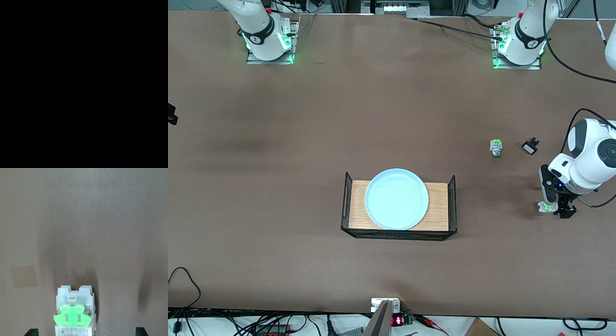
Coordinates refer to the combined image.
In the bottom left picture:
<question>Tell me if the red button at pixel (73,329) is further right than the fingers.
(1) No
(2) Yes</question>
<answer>(1)</answer>
